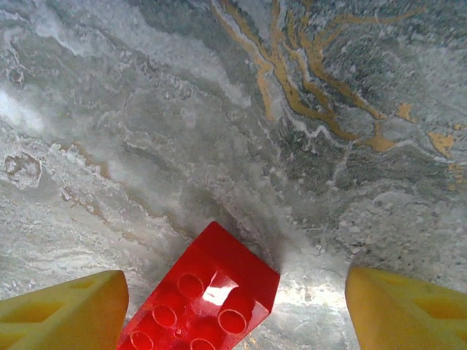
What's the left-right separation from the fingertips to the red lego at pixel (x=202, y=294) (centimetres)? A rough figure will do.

Left 1 cm

